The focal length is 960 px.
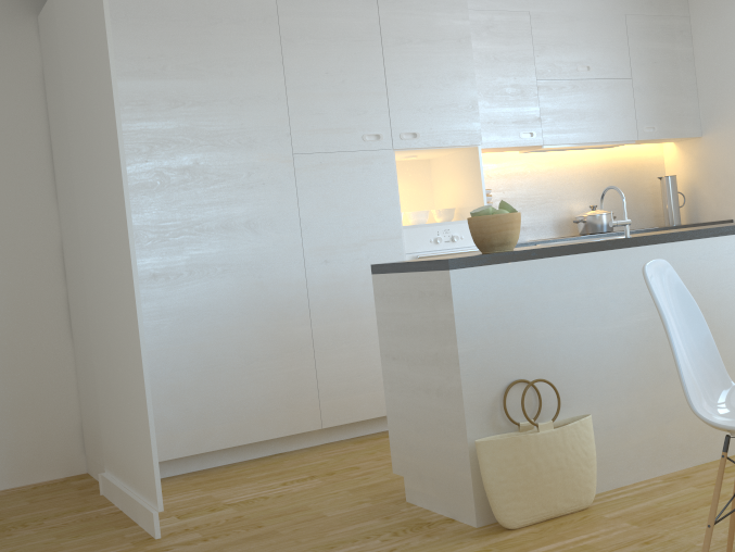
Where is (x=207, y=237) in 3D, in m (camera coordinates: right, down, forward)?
(-0.80, -0.19, 4.83)

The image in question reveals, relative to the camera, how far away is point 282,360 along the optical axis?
16.4 feet

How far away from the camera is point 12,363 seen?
4.98m

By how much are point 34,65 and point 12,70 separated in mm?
111

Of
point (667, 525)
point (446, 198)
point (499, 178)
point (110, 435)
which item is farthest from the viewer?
point (499, 178)

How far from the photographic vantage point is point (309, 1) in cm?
511

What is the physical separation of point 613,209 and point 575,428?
3659mm

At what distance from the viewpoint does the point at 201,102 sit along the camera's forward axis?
483 centimetres

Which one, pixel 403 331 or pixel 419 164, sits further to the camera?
pixel 419 164

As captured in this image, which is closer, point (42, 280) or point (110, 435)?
point (110, 435)

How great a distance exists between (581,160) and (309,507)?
3.69 m

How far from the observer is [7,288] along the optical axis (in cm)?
498

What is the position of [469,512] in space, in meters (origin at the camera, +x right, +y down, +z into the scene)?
(0.36, 0.84, 3.42)

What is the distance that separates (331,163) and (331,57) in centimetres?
58

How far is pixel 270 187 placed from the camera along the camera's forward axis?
4989mm

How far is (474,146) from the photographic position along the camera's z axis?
5.59m

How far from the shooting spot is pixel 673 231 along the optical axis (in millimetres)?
3929

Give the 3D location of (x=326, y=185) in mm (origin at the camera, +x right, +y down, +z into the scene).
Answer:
(-219, -485, 5133)

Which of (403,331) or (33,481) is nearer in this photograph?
(403,331)

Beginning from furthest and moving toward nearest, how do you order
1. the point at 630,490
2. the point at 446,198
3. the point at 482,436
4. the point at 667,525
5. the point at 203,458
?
1. the point at 446,198
2. the point at 203,458
3. the point at 630,490
4. the point at 482,436
5. the point at 667,525

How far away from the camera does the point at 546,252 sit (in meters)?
3.55

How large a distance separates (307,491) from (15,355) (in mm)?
1813

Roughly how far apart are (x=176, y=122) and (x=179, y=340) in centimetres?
108
